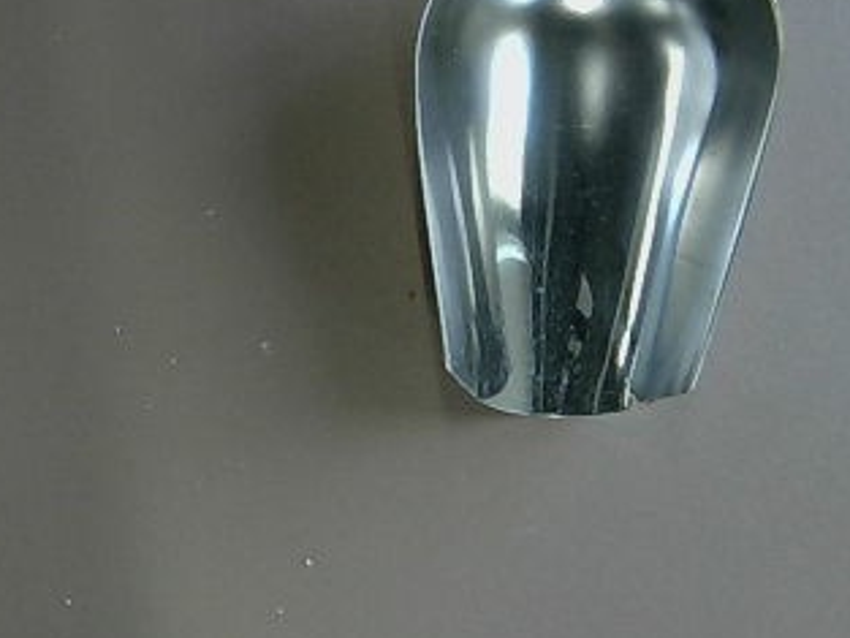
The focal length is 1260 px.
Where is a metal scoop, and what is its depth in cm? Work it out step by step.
Pixel: (601, 25)
Opposite edges: (430, 2), (775, 2)
Apparent size = 775 - 430 = 345 px
Actual size: about 9.0 cm
Depth = focal length * actual size / apparent size = 1260 * 9.0 / 345 = 32.9 cm
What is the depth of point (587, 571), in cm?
36.6
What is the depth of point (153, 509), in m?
0.367
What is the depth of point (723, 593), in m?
0.366
